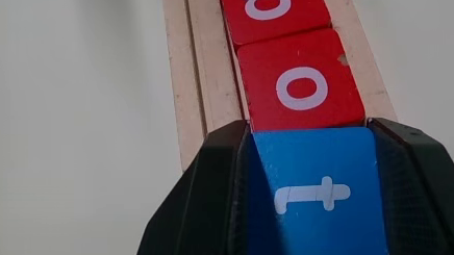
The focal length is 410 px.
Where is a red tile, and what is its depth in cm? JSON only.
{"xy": [300, 86], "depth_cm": 11.0}
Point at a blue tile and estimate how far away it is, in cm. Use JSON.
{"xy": [313, 183], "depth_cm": 9.1}
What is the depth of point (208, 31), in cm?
12.7
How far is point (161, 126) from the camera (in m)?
0.122
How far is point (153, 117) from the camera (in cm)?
12.4
